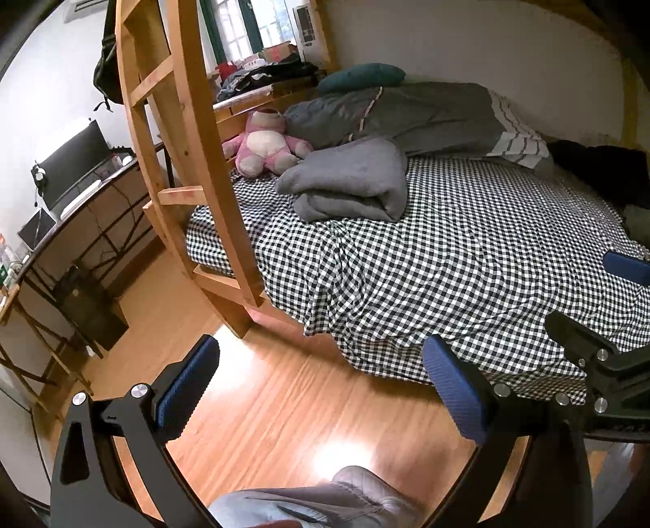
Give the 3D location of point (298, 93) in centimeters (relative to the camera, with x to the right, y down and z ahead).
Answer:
(-16.0, -109.2, 126.0)

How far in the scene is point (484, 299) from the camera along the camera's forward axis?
445 millimetres

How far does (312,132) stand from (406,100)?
479mm

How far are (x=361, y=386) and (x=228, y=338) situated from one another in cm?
64.6

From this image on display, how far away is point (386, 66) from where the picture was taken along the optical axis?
41.48 inches

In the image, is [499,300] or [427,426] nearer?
[499,300]

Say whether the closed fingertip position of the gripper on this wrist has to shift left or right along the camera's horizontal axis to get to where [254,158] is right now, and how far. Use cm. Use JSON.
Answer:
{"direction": "left", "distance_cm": 27.3}

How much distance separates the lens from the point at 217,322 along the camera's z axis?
1154mm

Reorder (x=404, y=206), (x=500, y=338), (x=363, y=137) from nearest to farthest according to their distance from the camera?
(x=500, y=338) → (x=404, y=206) → (x=363, y=137)

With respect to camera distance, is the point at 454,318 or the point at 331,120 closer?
the point at 454,318

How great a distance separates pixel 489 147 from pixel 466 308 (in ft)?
2.177

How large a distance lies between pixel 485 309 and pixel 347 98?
1.144m

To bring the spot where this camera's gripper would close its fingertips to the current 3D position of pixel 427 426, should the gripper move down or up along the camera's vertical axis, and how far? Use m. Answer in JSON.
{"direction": "down", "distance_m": 0.492}

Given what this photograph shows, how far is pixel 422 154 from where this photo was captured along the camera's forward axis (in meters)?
0.817

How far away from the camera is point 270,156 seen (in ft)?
2.936

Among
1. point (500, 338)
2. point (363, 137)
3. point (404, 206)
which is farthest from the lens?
point (363, 137)

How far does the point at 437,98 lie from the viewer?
0.878m

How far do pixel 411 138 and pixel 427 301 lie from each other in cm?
65.3

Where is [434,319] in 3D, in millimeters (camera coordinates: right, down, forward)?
(247, 111, 511)

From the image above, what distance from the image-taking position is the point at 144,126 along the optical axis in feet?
2.041

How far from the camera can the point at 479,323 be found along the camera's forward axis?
45.6cm

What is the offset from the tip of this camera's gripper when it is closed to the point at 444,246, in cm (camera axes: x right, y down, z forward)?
(27.1, -8.6, 38.2)

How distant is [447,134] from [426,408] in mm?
998

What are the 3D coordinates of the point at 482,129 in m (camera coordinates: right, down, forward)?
(0.619, -0.547, 0.715)

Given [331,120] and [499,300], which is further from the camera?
[331,120]

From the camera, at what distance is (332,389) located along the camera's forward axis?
839mm

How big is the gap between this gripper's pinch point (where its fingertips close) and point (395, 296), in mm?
448
